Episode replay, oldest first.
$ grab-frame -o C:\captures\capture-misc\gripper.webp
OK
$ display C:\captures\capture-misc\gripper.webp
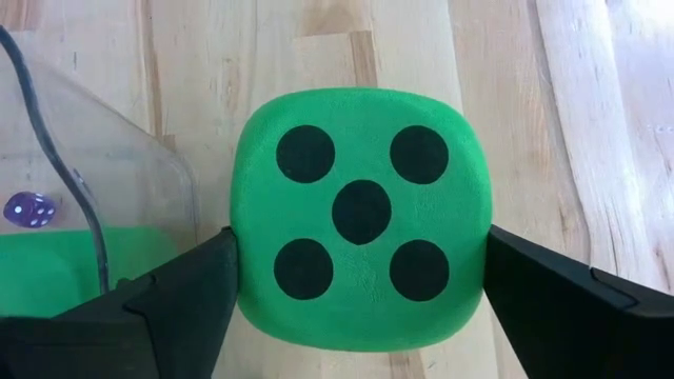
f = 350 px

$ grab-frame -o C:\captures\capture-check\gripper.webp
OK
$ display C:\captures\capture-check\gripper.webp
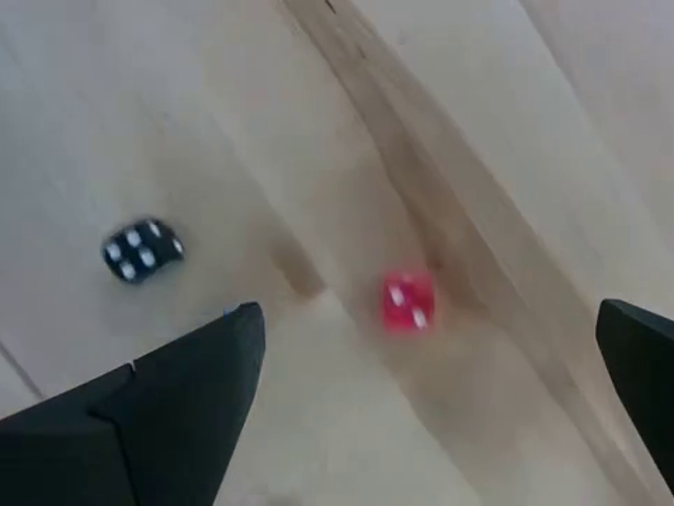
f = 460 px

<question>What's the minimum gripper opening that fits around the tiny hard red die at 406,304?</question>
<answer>about 1.5cm</answer>
